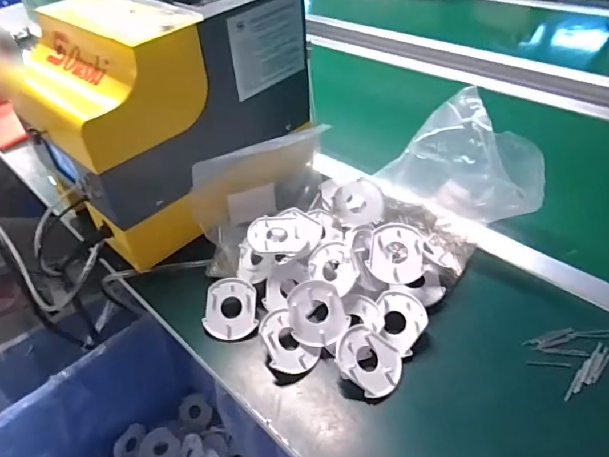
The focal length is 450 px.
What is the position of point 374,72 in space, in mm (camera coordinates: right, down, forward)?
(197, -441, 1302)

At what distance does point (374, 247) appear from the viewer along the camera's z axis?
1.720 ft

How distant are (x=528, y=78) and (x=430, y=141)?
76.8cm

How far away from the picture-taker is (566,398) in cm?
44.8

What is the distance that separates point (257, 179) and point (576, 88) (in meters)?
0.872

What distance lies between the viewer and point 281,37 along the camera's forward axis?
575mm

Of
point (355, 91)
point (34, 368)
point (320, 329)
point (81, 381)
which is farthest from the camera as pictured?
point (355, 91)

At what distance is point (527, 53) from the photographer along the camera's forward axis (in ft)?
5.256

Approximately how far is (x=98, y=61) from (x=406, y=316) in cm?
44.1

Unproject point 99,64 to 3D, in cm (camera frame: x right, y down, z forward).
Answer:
(-22.9, -18.2, 49.1)

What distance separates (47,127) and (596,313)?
65.6cm

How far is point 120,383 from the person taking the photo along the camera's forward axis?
736 mm

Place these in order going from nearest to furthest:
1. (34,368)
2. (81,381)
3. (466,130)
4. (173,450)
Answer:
(466,130) → (81,381) → (173,450) → (34,368)

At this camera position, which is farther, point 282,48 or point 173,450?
point 173,450

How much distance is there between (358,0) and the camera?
5.881 feet

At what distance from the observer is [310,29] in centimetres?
145.4

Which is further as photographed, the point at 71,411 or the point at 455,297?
the point at 71,411

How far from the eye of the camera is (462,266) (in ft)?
1.872

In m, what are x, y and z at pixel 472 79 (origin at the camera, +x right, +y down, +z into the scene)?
(0.452, -0.403, 1.259)

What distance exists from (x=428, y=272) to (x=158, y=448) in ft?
1.894

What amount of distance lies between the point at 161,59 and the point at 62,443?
0.604 meters

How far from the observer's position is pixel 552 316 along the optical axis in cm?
51.6

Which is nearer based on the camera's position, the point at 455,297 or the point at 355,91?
the point at 455,297
